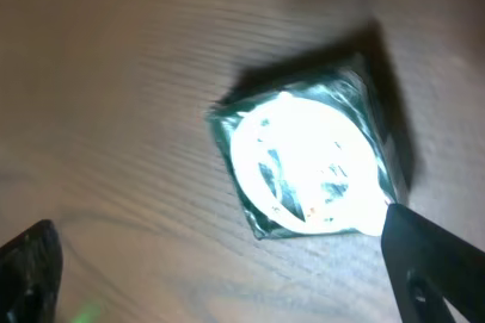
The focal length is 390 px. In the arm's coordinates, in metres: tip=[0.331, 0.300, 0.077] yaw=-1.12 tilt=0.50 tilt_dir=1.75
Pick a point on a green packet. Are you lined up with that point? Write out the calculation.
Green packet: pixel (304, 140)
Going straight down, the gripper lands at: (285, 159)
Gap right in the image ≈ 0.007 m
Gap up in the image ≈ 0.009 m
Image right, in the arm's axes = (cos(yaw), sin(yaw)) = (cos(-1.12), sin(-1.12)) = (0.436, -0.900)
Image up, in the arm's axes = (-sin(yaw), cos(yaw)) = (0.900, 0.436)
Move = gap right * image right + gap up * image up = 0.007 * (0.436, -0.900) + 0.009 * (0.900, 0.436) = (0.011, -0.002) m
New position = tip + move = (0.331, 0.300) + (0.011, -0.002) = (0.342, 0.298) m
Distance to move = sqrt(0.011^2 + (-0.002)^2) = 0.011 m
Lined up (within 0.02 m)? 0.011 < 0.02, so yes
